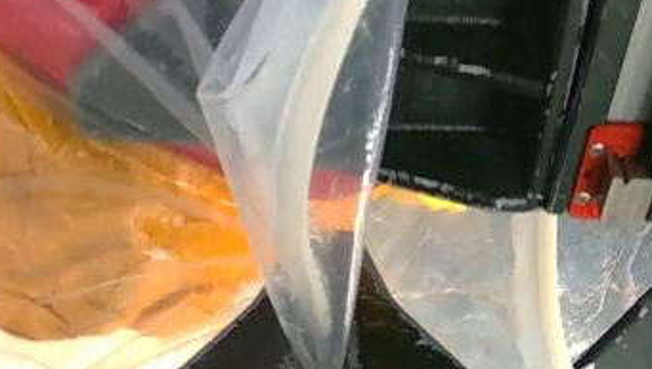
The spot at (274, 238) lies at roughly eleven centimetres from the camera.
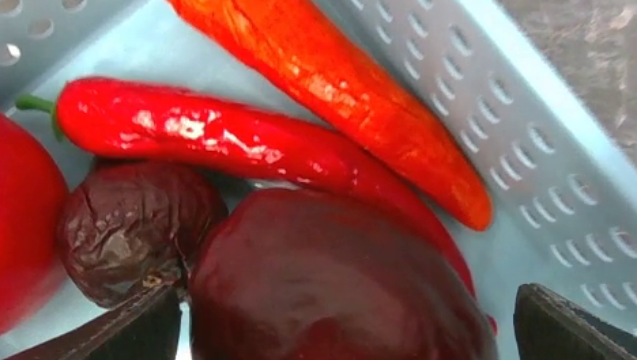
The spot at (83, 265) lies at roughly seventeen centimetres from the camera.
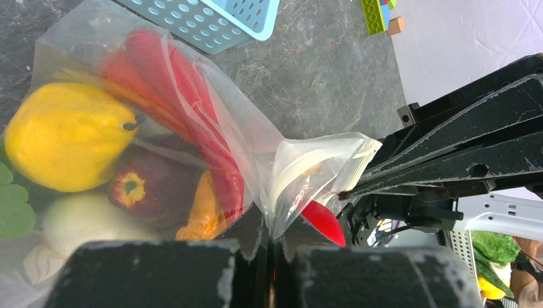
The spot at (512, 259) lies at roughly seventy-six centimetres from the camera.
